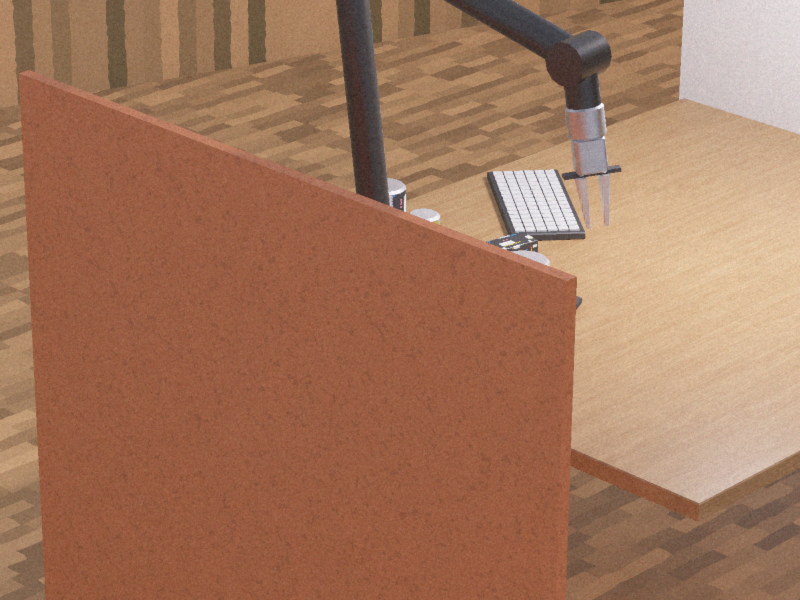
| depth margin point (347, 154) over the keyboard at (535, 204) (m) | 2.09 |
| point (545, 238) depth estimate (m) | 4.77 |
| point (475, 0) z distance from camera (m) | 4.07 |
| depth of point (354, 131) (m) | 4.29 |
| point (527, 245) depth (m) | 4.67 |
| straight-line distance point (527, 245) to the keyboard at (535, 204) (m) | 0.22 |
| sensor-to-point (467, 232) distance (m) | 4.80 |
